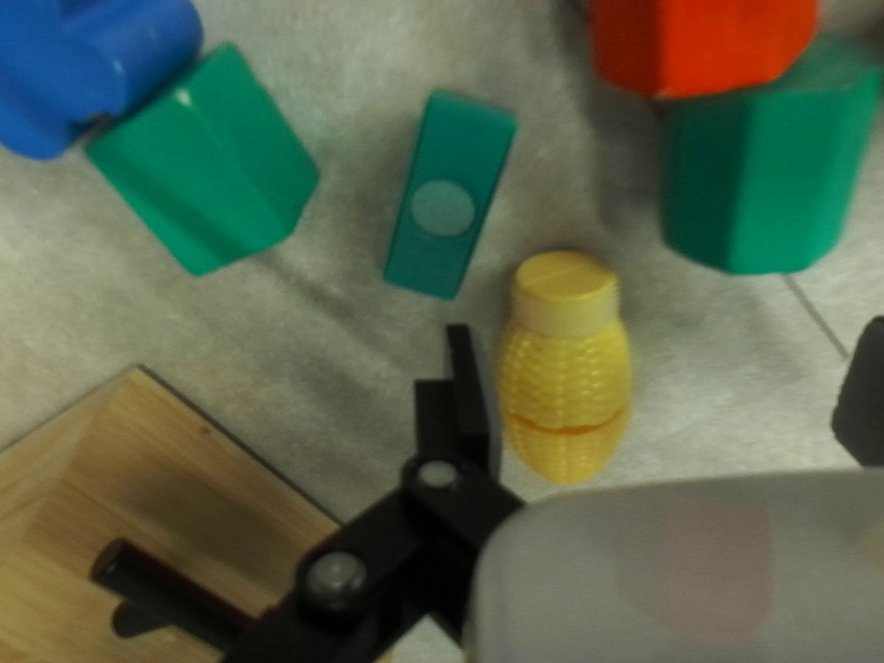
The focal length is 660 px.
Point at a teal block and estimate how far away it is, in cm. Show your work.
Pixel: (205, 162)
Endpoints: (158, 96), (271, 246)
Apparent size = √((271 − 158)² + (246 − 96)²) = 188 px
True size ≈ 4.0 cm
Distance = focal length × true size ÷ apparent size = 660 × 4.0 ÷ 188 = 14.0 cm
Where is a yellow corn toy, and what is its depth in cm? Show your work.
Pixel: (565, 390)
Endpoints: (500, 367), (630, 367)
Apparent size = 630 − 500 = 130 px
True size ≈ 3.5 cm
Distance = focal length × true size ÷ apparent size = 660 × 3.5 ÷ 130 = 17.8 cm
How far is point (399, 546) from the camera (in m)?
0.100
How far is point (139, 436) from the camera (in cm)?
22.5
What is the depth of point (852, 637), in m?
0.064
